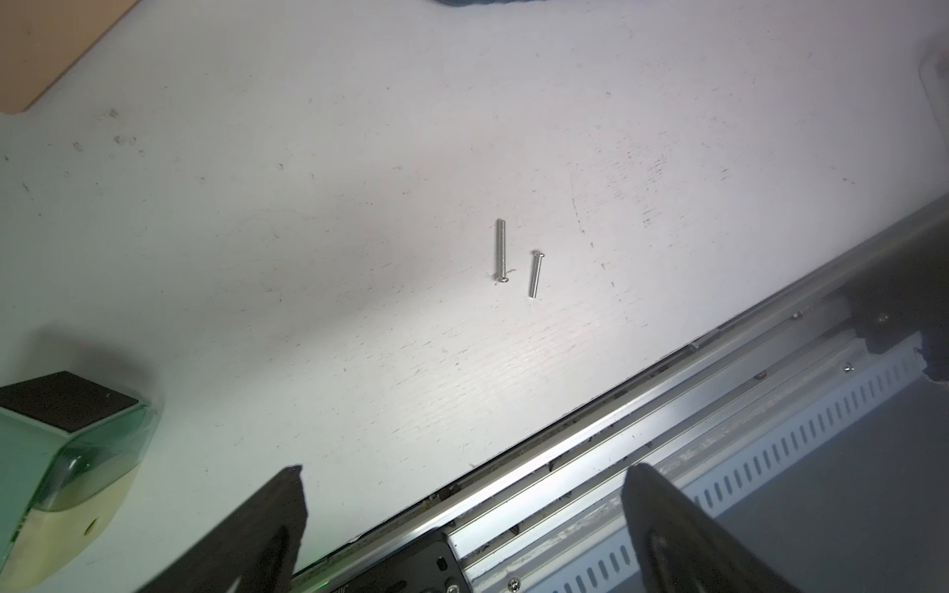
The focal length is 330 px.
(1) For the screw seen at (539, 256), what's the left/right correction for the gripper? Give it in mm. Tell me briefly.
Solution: Estimate: 52 millimetres right.
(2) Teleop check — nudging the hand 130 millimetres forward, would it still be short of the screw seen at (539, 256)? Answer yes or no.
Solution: Yes
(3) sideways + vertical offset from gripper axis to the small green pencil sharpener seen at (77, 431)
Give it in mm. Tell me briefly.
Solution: Move the gripper 198 millimetres left and 46 millimetres down.
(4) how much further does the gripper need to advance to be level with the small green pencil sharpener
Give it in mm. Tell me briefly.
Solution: 58 millimetres along the approach axis.
